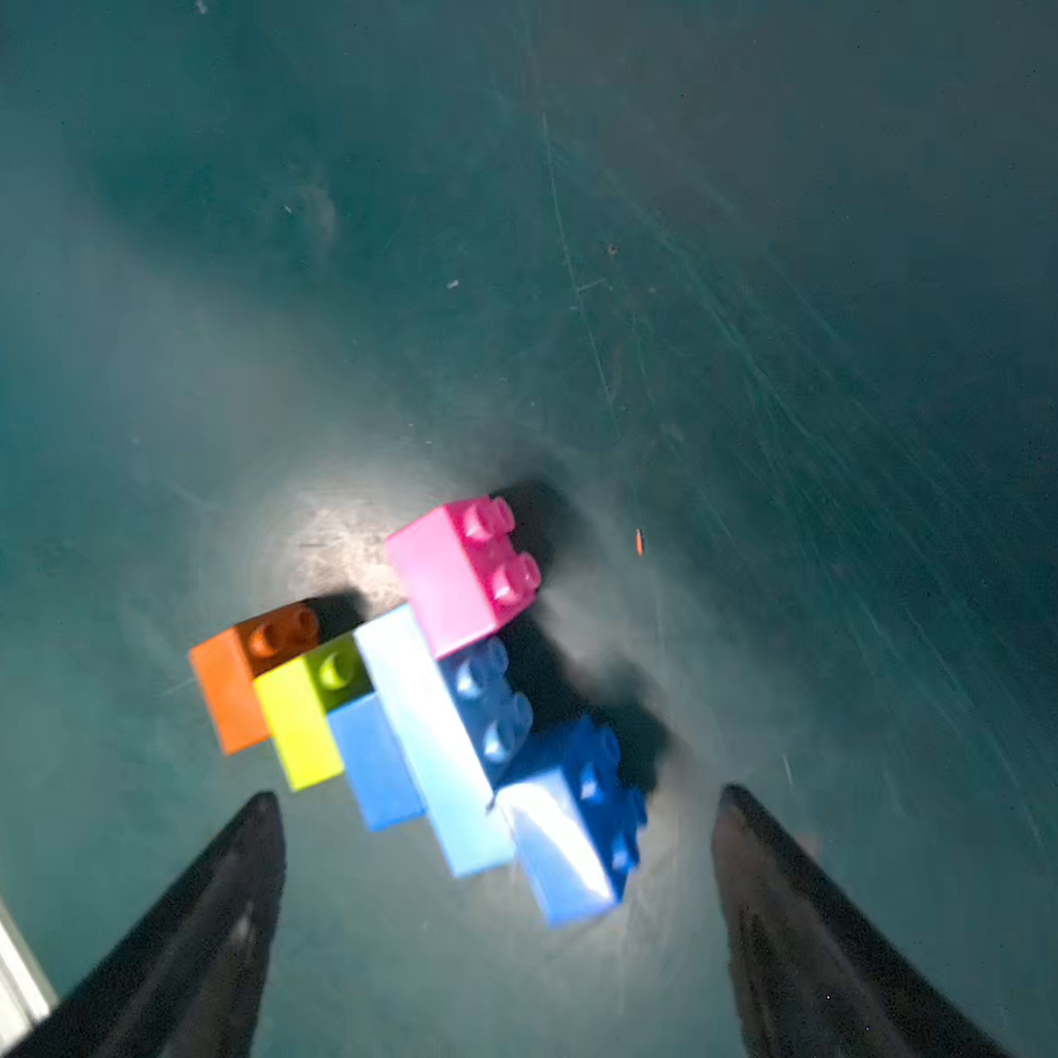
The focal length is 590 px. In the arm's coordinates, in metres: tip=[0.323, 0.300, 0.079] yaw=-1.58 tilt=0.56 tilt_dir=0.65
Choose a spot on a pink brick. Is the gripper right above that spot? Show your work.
Pink brick: at (470, 582)
Where the gripper would land: (570, 754)
Offset right in the image ≈ -0.021 m
Offset up in the image ≈ 0.036 m
Image right, in the arm's axes = (cos(yaw), sin(yaw)) = (cos(-1.58), sin(-1.58)) = (-0.009, -1.000)
Image up, in the arm's axes = (-sin(yaw), cos(yaw)) = (1.000, -0.009)
Move = offset right * image right + offset up * image up = -0.021 * (-0.009, -1.000) + 0.036 * (1.000, -0.009) = (0.036, 0.021) m
Goal = tip + move = (0.323, 0.300) + (0.036, 0.021) = (0.359, 0.321) m
Distance to move = sqrt(0.036^2 + 0.021^2) = 0.042 m
Lined up (within 0.02 m)? 0.042 >= 0.02, so no
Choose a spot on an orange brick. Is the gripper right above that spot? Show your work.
Orange brick: at (276, 637)
Where the gripper would land: (570, 754)
Offset right in the image ≈ -0.087 m
Offset up in the image ≈ 0.015 m
Image right, in the arm's axes = (cos(yaw), sin(yaw)) = (cos(-1.58), sin(-1.58)) = (-0.009, -1.000)
Image up, in the arm's axes = (-sin(yaw), cos(yaw)) = (1.000, -0.009)
Move = offset right * image right + offset up * image up = -0.087 * (-0.009, -1.000) + 0.015 * (1.000, -0.009) = (0.016, 0.087) m
Goal = tip + move = (0.323, 0.300) + (0.016, 0.087) = (0.339, 0.387) m
Distance to move = sqrt(0.016^2 + 0.087^2) = 0.088 m
Lined up (within 0.02 m)? 0.088 >= 0.02, so no
